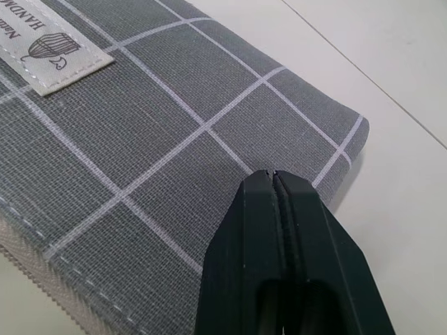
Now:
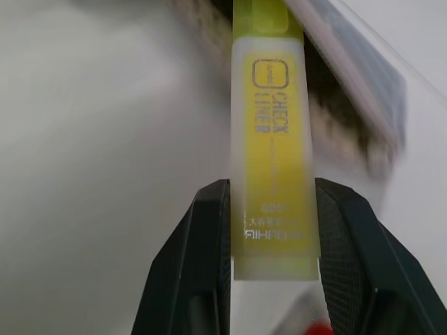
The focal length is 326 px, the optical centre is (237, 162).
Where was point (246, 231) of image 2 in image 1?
out of view
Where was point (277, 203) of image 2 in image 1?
out of view
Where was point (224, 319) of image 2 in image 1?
on the gripper
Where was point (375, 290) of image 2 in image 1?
on the gripper
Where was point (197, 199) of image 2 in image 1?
on the gripper
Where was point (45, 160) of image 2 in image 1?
out of view
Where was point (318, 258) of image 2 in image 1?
on the gripper
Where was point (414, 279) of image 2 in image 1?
on the gripper
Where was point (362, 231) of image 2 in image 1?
on the gripper
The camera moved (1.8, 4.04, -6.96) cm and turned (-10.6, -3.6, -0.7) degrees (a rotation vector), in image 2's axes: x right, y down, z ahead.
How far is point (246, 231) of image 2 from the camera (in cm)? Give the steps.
Same point in image 1: out of view, so can't triangulate
Estimated depth ≈ 8.6 cm
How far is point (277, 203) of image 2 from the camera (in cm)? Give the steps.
Same point in image 1: out of view, so can't triangulate
Estimated depth ≈ 8.8 cm
